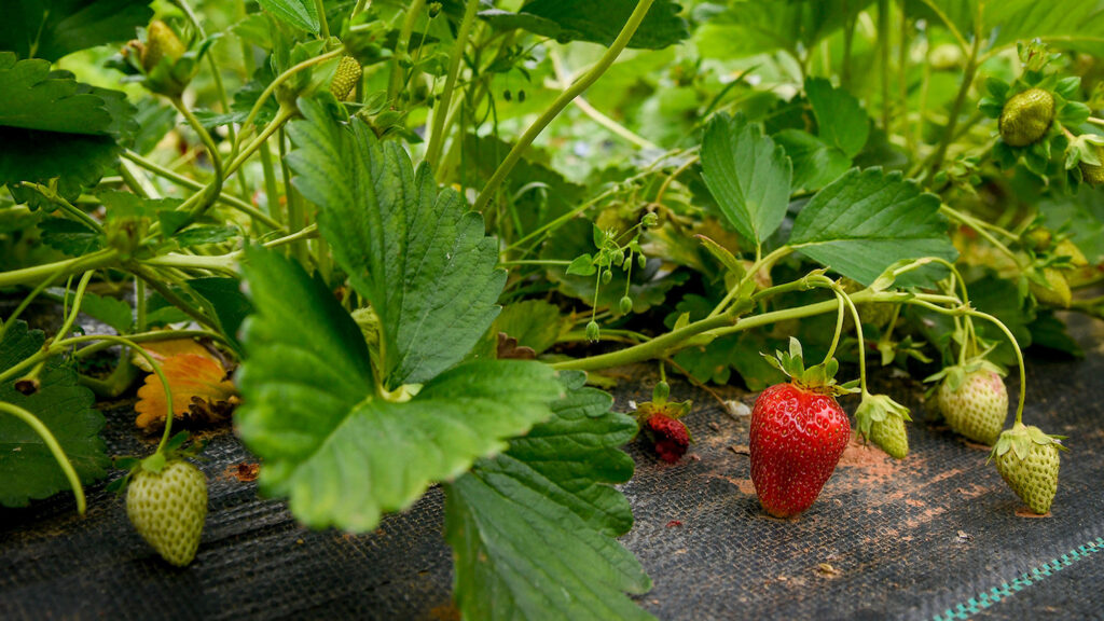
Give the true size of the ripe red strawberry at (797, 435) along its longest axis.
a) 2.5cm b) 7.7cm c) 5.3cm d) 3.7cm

c) 5.3cm

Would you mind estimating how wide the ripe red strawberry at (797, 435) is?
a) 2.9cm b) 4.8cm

a) 2.9cm

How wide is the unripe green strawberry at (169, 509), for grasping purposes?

2.0cm.

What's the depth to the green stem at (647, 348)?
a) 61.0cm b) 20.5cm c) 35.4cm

c) 35.4cm

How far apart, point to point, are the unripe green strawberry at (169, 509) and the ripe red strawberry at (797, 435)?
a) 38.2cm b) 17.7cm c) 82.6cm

b) 17.7cm

